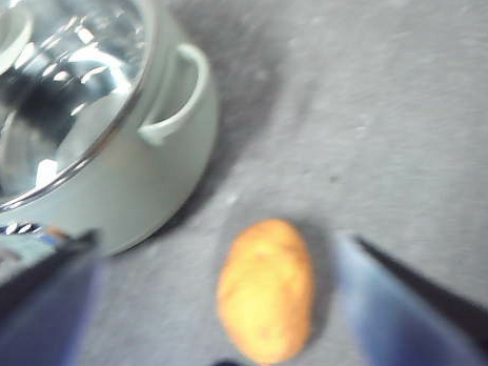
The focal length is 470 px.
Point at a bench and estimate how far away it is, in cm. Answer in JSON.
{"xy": [422, 56], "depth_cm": 40.2}
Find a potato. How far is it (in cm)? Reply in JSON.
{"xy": [266, 290], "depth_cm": 30.6}
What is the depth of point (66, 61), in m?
0.47
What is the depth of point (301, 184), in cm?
39.0
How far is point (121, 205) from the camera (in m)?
0.34
